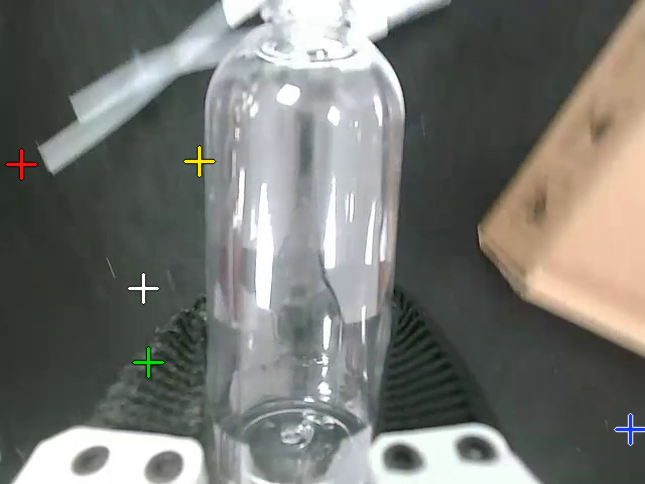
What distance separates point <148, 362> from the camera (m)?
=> 0.097 m
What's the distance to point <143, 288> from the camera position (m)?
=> 0.213 m
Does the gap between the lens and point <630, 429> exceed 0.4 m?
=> Nope
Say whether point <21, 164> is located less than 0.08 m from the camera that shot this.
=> Nope
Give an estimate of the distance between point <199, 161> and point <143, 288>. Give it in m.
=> 0.067 m
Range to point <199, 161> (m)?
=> 0.192 m
